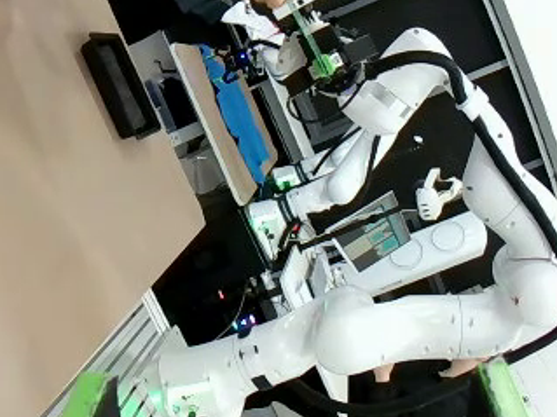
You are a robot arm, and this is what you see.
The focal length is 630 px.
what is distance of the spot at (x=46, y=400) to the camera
54.7cm.

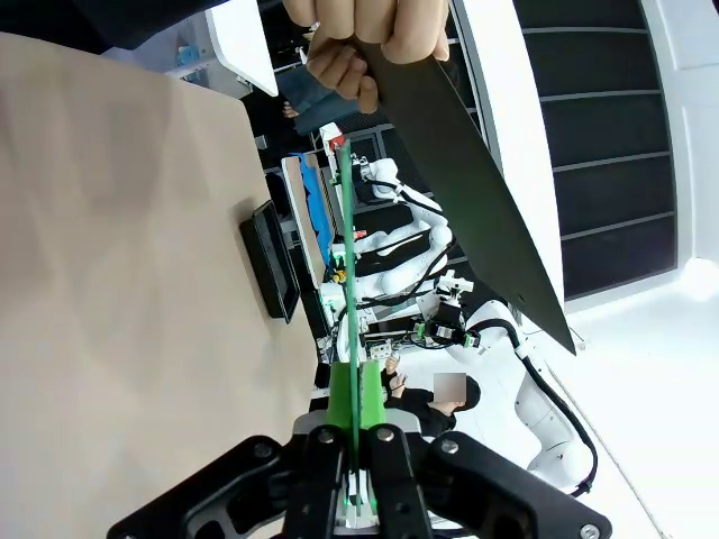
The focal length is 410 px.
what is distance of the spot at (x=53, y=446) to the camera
17.2cm.

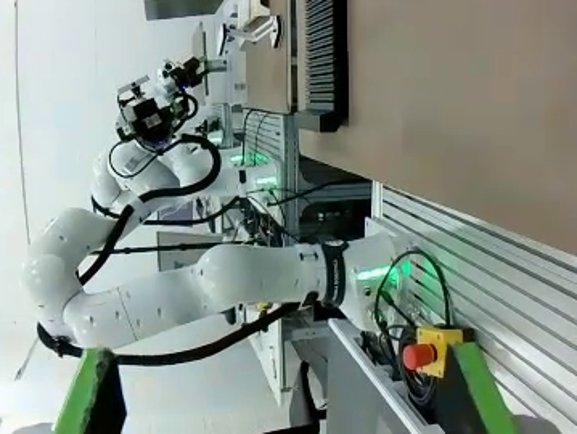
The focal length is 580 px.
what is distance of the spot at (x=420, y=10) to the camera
65.1cm.

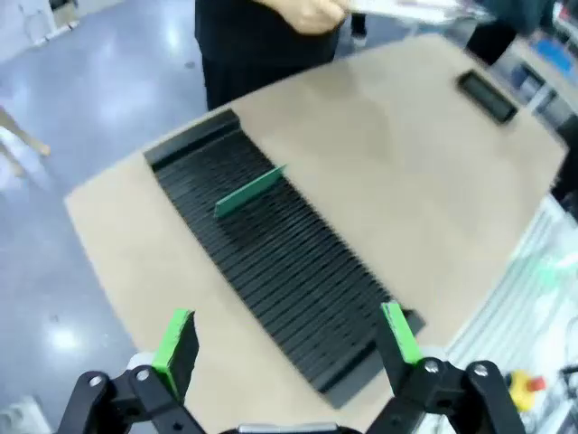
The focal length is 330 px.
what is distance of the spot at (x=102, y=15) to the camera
225.0cm.

